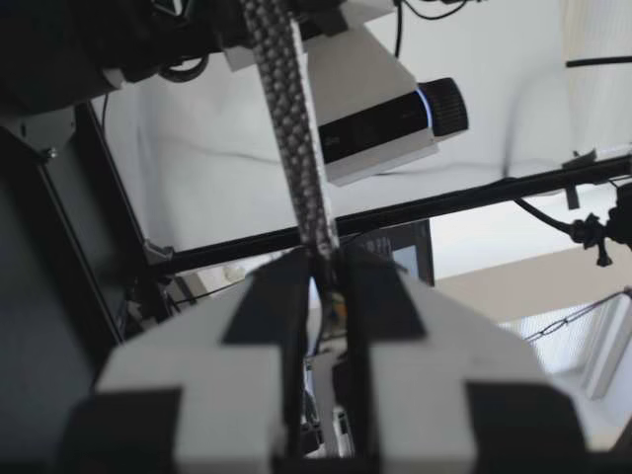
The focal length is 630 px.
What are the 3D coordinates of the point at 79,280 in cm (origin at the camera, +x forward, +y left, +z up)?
(59.8, 24.3, -4.5)

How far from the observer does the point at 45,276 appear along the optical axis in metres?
0.55

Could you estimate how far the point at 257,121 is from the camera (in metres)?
0.86

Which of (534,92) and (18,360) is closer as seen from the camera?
(18,360)

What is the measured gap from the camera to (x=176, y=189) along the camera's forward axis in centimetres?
87.5

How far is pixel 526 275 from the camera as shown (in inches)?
84.02

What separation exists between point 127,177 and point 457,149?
44.6 cm

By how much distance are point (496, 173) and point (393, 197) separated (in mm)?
151

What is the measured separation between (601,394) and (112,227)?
10.159ft

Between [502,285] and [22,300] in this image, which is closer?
[22,300]

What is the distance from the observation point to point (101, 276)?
674mm

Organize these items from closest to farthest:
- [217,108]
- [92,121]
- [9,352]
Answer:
[9,352] → [92,121] → [217,108]

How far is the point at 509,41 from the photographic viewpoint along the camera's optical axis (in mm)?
843

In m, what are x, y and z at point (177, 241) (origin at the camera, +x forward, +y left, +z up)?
(0.863, 0.217, -0.010)

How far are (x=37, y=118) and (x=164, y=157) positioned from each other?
1.106 feet

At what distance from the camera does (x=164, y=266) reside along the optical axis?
798 mm

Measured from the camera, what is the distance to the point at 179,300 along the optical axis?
872 millimetres

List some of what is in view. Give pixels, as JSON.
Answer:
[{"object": "fork", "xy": [292, 137]}]
